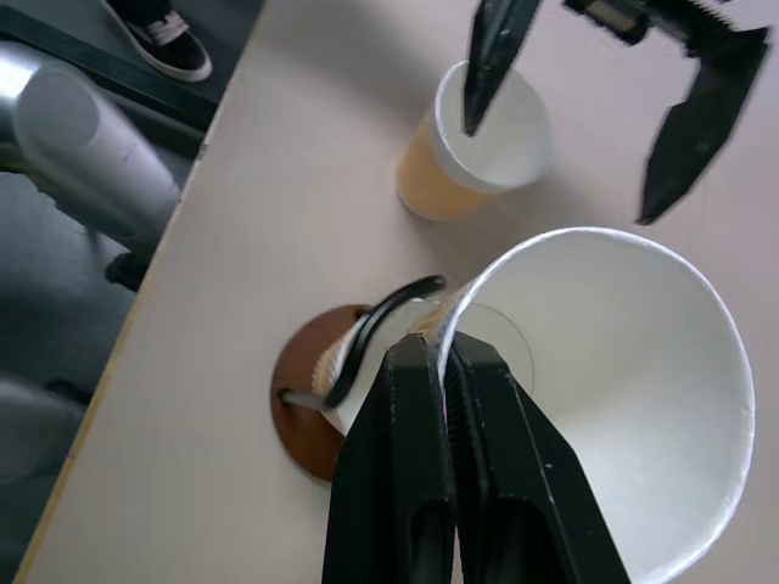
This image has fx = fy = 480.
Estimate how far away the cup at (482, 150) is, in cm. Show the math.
Physical size ≈ 6.9 cm
Opposite edges: (422, 120), (539, 178)
Size in the image = √((539 - 422)² + (178 - 120)²) = 131 px
Distance = focal length × physical size / size in the image = 480 × 6.9 / 131 = 25.3 cm
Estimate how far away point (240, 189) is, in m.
0.286
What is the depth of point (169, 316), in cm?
26.2
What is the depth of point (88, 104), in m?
0.363
